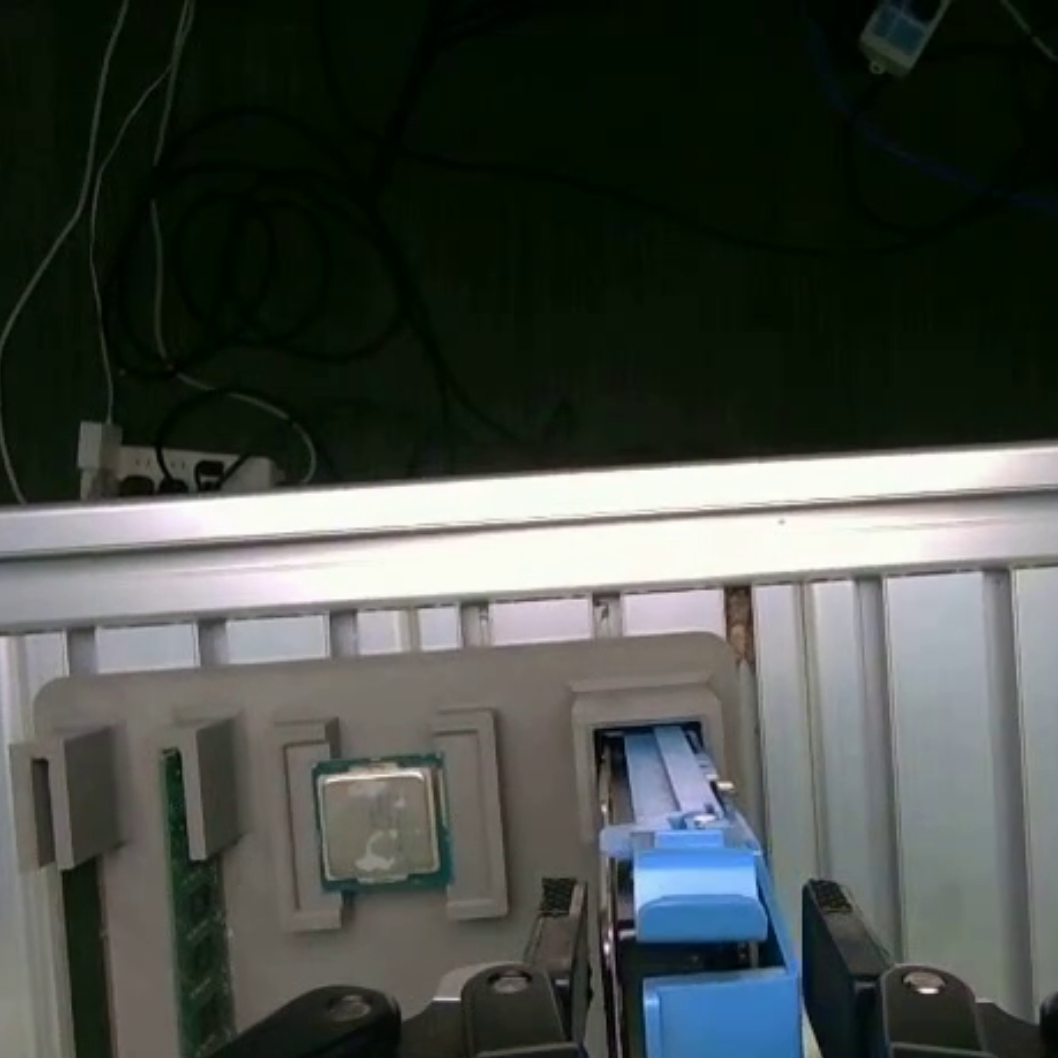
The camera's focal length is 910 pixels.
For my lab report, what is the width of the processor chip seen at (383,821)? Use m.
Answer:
0.037 metres
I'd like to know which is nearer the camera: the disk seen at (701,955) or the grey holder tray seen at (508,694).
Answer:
The disk
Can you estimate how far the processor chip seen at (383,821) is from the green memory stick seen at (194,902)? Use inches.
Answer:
2.2 inches
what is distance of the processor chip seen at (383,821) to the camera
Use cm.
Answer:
25.5 centimetres
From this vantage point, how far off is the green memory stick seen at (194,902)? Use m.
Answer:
0.249 metres
